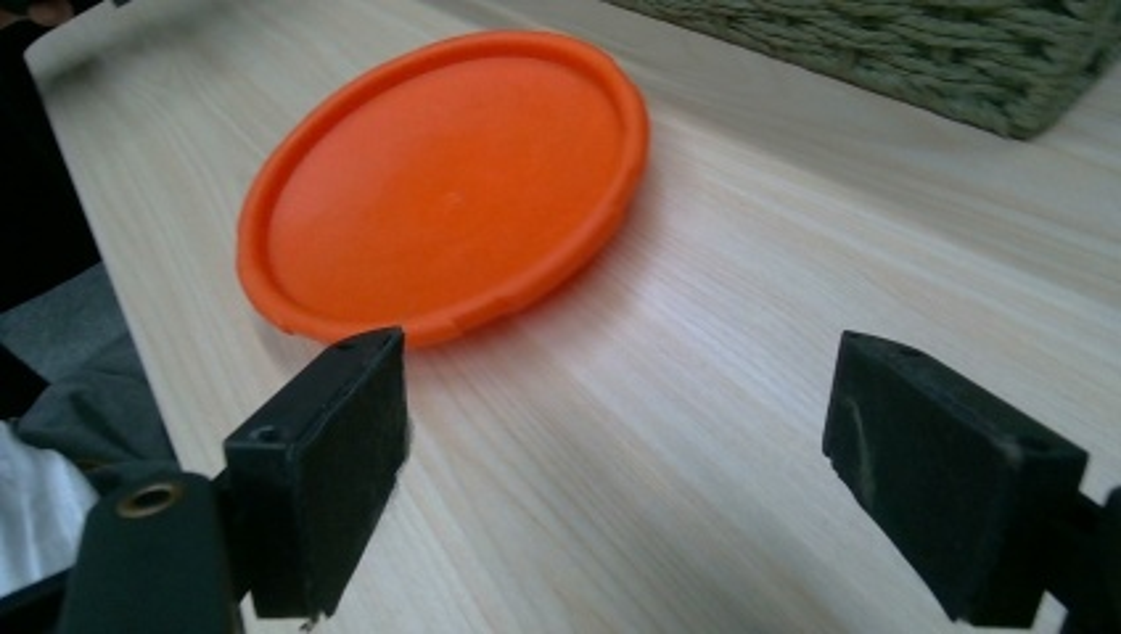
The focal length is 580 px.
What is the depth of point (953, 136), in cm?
17.6
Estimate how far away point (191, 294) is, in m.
0.231
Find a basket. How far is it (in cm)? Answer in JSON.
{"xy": [990, 62], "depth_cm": 16.1}
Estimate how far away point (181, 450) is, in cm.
18.6
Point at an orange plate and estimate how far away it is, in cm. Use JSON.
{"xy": [442, 191], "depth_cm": 21.4}
